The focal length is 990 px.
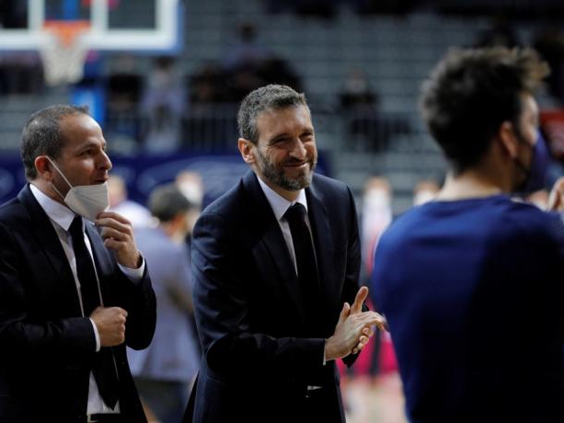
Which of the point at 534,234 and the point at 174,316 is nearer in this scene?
the point at 534,234

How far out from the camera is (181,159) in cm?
1463

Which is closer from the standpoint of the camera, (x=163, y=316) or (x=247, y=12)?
(x=163, y=316)

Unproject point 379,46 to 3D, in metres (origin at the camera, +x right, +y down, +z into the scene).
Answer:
(1.90, -3.22, 19.27)

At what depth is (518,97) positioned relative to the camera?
242 centimetres

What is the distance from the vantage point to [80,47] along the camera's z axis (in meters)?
13.1

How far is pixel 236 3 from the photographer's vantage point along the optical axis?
20023mm

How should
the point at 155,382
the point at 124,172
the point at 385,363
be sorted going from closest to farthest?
the point at 155,382 < the point at 385,363 < the point at 124,172

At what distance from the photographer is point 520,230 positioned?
2.33 m

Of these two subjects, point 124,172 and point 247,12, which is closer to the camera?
point 124,172

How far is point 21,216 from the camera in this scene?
3207 millimetres

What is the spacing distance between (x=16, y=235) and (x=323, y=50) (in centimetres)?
1647

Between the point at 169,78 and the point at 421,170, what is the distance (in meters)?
4.48

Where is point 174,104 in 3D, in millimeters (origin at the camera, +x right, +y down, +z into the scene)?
(-1703, -1696, 15637)

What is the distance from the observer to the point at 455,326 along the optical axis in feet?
7.90

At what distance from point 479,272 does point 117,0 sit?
455 inches

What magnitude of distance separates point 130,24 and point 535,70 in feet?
37.2

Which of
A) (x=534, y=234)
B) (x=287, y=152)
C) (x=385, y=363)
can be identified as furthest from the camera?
(x=385, y=363)

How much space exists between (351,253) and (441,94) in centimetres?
121

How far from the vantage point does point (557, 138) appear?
51.9ft

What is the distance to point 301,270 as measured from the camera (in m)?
3.36

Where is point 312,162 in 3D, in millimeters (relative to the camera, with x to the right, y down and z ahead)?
(103, -167, 3355)

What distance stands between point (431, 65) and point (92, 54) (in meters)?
7.21
